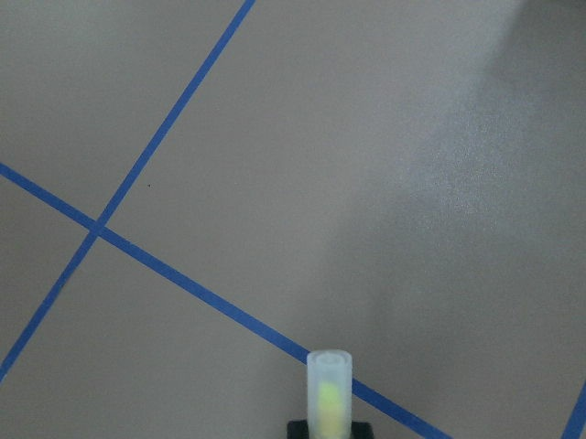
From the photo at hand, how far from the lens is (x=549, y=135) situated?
1.123ft

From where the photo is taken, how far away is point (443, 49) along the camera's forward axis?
1.233 ft

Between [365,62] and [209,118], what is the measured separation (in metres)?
0.153

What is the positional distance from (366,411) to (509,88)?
28.8 cm

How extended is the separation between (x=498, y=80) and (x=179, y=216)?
0.300 metres

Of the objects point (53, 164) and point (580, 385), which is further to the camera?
point (53, 164)

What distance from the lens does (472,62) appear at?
0.369 m

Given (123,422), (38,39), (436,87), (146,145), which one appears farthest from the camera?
(38,39)

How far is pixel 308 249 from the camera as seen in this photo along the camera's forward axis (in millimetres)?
349

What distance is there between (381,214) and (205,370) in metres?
0.190

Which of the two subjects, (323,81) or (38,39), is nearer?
(323,81)

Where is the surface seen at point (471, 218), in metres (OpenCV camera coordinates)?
(0.141, 0.000, 0.335)

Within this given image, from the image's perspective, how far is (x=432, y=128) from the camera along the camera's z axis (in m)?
0.359

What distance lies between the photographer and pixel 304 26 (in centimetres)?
40.4

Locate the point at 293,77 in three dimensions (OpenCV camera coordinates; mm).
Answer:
(0, -131, 392)

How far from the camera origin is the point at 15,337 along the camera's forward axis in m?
0.368

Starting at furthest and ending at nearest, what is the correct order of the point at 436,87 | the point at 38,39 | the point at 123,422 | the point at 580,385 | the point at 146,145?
the point at 38,39, the point at 146,145, the point at 436,87, the point at 123,422, the point at 580,385

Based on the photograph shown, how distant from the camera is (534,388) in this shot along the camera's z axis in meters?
0.299

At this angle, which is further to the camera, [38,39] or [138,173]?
[38,39]

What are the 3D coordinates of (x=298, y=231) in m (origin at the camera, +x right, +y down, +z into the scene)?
(0.004, 0.012, 0.354)

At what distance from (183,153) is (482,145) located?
26.1 centimetres

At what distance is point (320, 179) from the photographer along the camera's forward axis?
363 mm

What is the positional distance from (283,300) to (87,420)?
186mm
